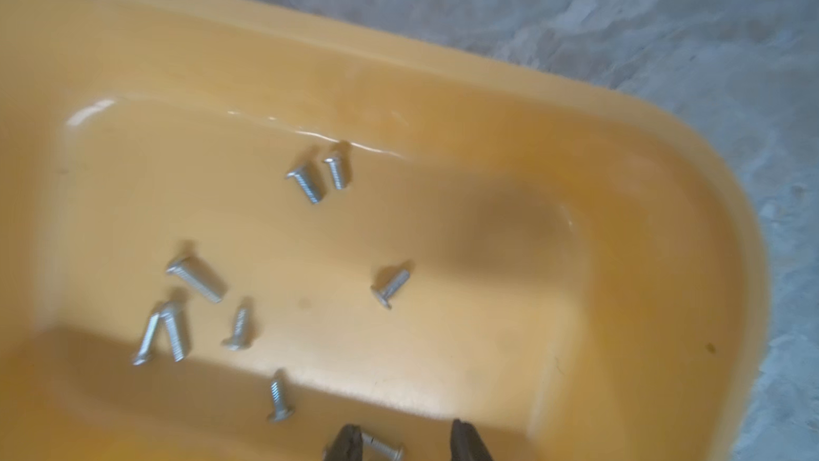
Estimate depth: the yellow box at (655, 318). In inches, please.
~4.0 inches
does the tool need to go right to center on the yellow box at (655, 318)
Yep
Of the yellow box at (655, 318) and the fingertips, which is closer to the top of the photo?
The yellow box at (655, 318)
